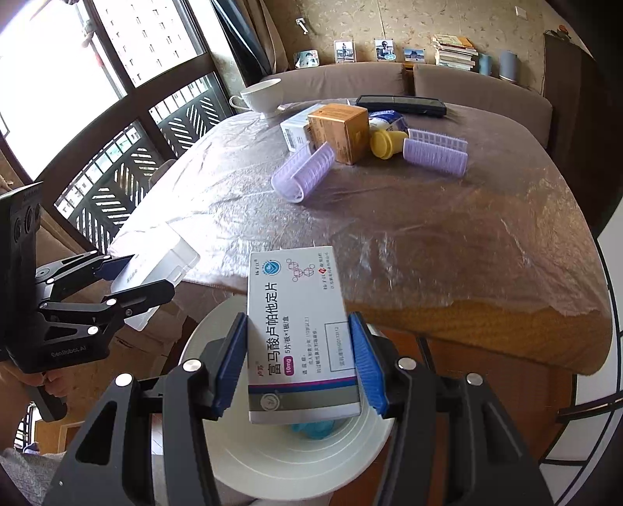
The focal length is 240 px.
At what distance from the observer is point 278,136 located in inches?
13.66

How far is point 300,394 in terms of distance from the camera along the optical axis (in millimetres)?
92

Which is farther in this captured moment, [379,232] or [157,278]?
[379,232]

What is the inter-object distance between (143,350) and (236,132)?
946 millimetres

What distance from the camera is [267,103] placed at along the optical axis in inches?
14.98

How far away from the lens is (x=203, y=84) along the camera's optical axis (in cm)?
120.5

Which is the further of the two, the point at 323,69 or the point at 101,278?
the point at 323,69

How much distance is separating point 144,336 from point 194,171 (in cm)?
81.6

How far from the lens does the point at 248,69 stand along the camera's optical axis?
116.7 centimetres

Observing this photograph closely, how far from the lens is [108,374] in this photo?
68.5cm

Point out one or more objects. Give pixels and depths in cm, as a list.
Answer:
- tray [156,261]: 14.8 cm
- white medicine box [300,331]: 10.9 cm
- bin [280,455]: 27.8 cm

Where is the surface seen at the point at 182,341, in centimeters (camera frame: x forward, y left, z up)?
(100.6, 57.0, -38.2)

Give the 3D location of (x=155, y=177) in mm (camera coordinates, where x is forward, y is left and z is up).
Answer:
(998, 734, 431)

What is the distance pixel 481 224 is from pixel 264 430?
16.90 inches

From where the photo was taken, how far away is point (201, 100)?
125.5cm

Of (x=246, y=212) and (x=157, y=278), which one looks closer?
(x=157, y=278)

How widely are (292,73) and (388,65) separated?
0.59 m

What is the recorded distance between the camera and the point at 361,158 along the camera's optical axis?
25.8 cm
